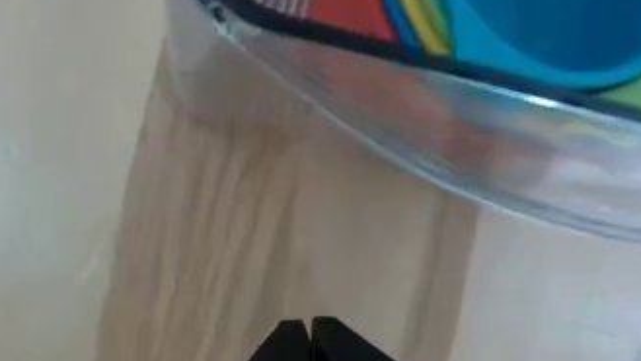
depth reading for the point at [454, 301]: 0.197 metres
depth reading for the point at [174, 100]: 0.176 metres
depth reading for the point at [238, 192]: 0.179 metres
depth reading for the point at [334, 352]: 0.088 metres
